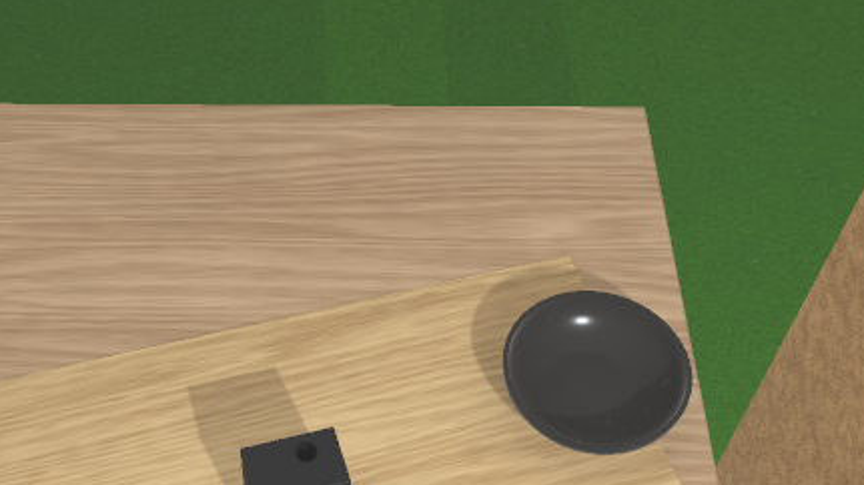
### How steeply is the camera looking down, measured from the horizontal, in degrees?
51 degrees

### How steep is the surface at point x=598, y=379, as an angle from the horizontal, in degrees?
0 degrees

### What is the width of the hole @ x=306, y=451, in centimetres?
1.4 cm

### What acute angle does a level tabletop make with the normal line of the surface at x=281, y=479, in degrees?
90 degrees

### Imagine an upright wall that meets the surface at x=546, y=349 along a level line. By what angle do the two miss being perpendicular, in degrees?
30 degrees

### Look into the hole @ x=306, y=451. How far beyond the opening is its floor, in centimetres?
2.3 cm

